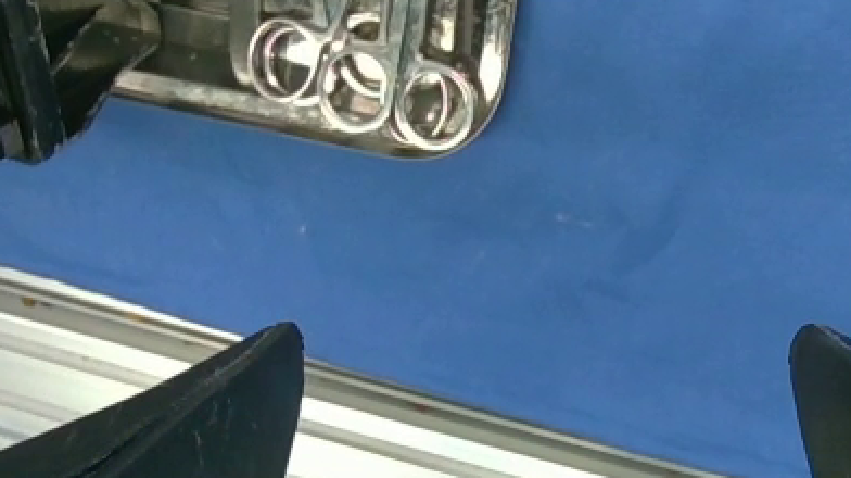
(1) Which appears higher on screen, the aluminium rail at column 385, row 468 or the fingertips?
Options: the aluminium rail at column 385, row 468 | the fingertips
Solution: the fingertips
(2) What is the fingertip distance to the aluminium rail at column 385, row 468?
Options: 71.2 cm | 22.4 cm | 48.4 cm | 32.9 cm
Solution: 22.4 cm
